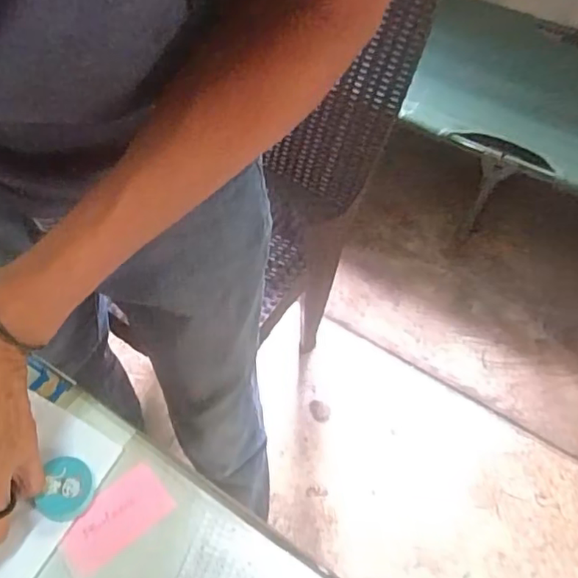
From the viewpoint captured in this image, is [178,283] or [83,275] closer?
[83,275]

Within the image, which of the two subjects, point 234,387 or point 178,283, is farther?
point 234,387

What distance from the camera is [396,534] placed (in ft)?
3.71

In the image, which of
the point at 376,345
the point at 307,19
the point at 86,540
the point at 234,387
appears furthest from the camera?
the point at 376,345

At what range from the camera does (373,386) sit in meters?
1.30

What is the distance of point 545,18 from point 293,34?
1.62 metres

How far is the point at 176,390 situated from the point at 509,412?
0.92m

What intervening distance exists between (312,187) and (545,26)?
108.0 centimetres

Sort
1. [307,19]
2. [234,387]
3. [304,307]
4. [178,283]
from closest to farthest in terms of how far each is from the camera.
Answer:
[307,19] → [178,283] → [234,387] → [304,307]

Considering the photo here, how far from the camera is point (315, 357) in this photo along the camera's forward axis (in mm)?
1319

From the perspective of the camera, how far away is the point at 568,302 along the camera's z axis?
1537mm

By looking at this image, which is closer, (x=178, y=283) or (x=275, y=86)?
(x=275, y=86)

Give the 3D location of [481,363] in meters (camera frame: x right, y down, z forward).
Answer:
(0.417, 0.164, 1.392)

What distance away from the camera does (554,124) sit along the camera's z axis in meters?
1.61

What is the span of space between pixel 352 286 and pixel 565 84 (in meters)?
0.80

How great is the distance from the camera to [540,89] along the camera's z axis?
1638mm

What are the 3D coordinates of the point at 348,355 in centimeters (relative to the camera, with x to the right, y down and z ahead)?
(12.2, 14.8, 133.9)

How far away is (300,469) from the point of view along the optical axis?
45.30 inches

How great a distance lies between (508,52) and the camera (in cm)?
163.8

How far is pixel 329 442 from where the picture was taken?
1211mm

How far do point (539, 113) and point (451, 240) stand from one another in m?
0.41

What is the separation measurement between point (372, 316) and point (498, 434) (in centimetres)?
35.4

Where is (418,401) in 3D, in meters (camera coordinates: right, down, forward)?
(0.262, 0.238, 1.294)
